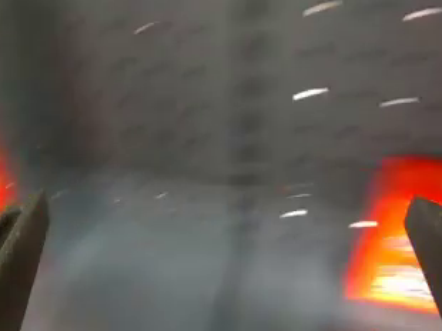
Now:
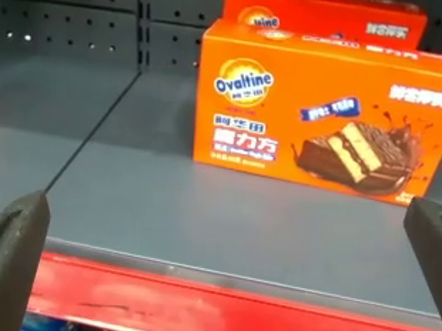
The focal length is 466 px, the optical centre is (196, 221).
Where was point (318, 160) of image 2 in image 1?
out of view
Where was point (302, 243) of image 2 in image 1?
out of view
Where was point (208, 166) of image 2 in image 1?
out of view
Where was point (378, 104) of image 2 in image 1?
out of view
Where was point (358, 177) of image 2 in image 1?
out of view
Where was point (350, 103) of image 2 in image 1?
out of view
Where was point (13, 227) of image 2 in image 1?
on the gripper
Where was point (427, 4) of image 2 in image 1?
out of view
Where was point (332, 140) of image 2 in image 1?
out of view
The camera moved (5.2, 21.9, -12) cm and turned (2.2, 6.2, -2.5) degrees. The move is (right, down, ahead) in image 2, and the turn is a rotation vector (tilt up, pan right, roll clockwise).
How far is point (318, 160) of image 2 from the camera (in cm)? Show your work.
Match in image 1: out of view, so can't triangulate
Depth by eye ≈ 34.1 cm
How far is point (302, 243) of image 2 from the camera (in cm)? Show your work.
Match in image 1: out of view, so can't triangulate
Depth by eye ≈ 30.4 cm
